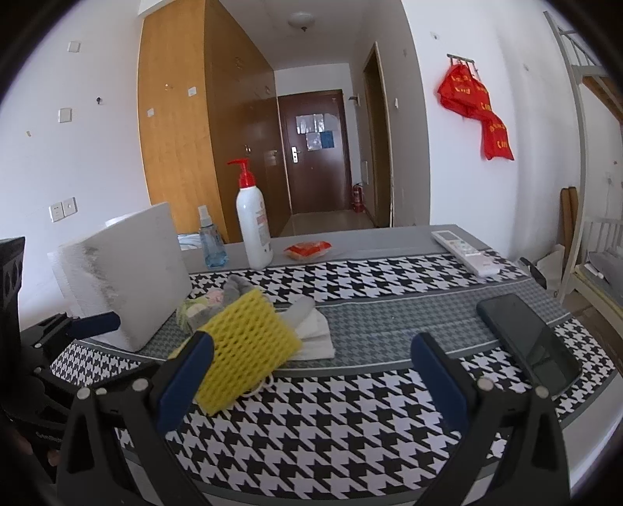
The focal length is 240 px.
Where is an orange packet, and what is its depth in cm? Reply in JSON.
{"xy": [308, 249], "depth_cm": 42.4}
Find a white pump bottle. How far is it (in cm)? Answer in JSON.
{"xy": [255, 230], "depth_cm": 39.6}
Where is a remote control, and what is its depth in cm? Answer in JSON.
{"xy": [467, 253], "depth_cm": 34.4}
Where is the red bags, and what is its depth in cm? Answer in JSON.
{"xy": [479, 113], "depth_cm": 86.2}
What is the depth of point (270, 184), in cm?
264.6
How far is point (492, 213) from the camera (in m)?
1.19
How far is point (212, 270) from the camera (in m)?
0.45
